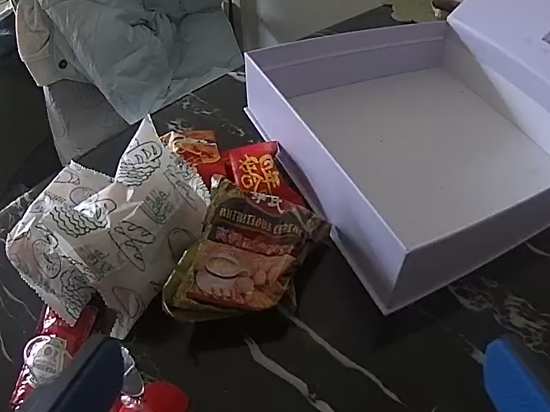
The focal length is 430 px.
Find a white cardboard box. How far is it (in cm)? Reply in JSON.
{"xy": [441, 142], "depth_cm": 34.6}
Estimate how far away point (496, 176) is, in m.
0.320
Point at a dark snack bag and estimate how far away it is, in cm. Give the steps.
Location: (246, 257)
Edges: (217, 317), (277, 196)
Size in pixels = √((277 − 217)² + (317 − 196)²) = 135 px
True size ≈ 7.6 cm
Distance = focal length × true size ÷ size in pixels = 430 × 7.6 ÷ 135 = 24.2 cm
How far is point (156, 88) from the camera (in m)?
0.767
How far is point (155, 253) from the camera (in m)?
0.225
